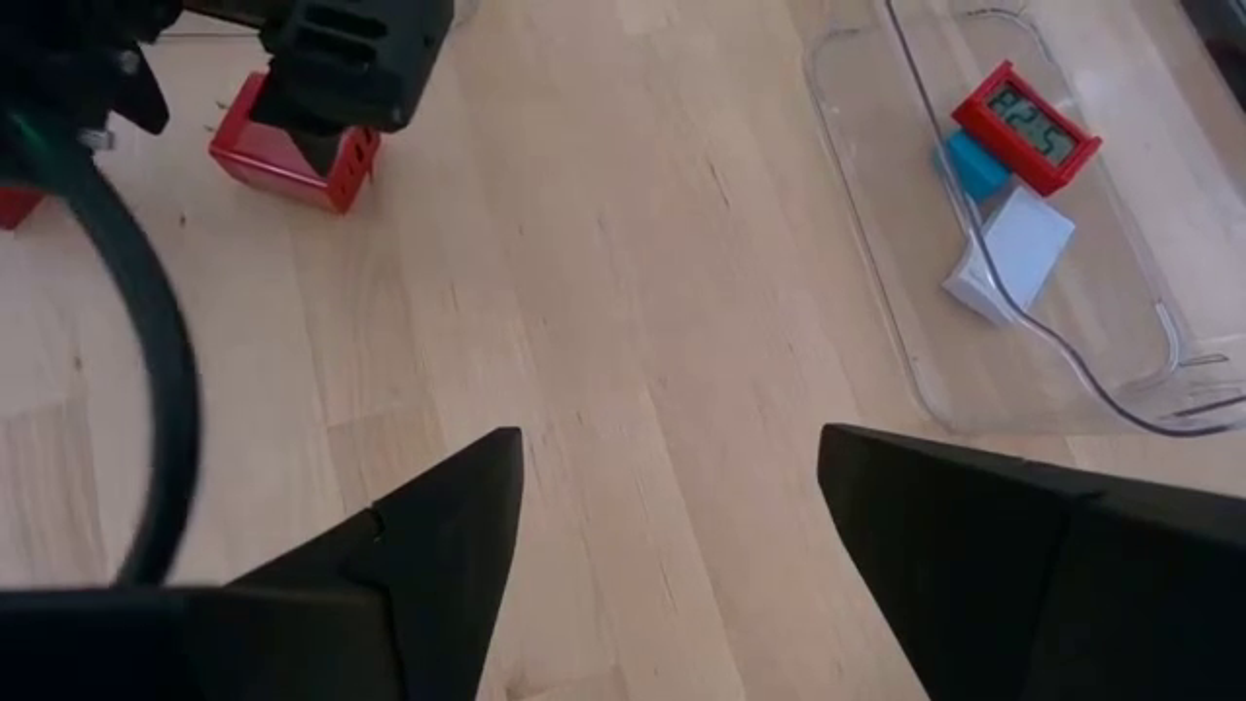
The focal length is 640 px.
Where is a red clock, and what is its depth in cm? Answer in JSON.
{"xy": [1032, 137], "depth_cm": 30.6}
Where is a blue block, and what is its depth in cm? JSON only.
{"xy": [984, 176], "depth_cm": 31.9}
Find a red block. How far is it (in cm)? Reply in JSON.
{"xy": [254, 148], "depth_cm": 27.7}
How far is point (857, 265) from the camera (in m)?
0.32
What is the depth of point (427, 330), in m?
0.29
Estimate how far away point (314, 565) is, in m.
0.06
